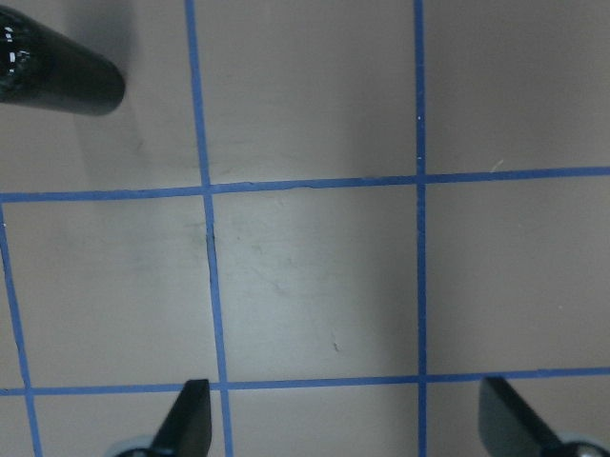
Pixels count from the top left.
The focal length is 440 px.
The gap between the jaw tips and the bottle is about 0.345 m.
